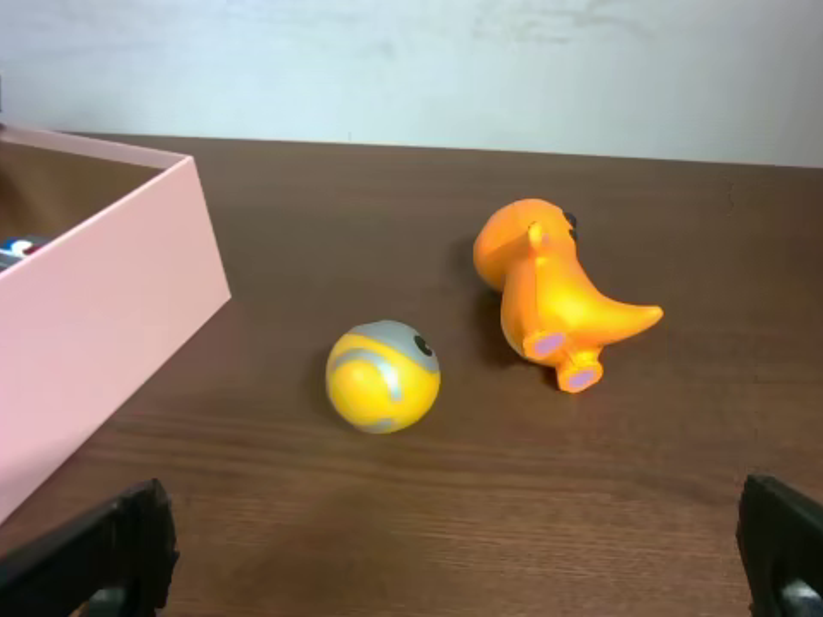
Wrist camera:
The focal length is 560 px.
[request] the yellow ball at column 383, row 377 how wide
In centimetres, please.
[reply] 5.8 centimetres
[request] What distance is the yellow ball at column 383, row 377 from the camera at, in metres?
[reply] 0.277 metres
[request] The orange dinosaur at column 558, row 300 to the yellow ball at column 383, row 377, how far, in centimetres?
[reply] 10.6 centimetres
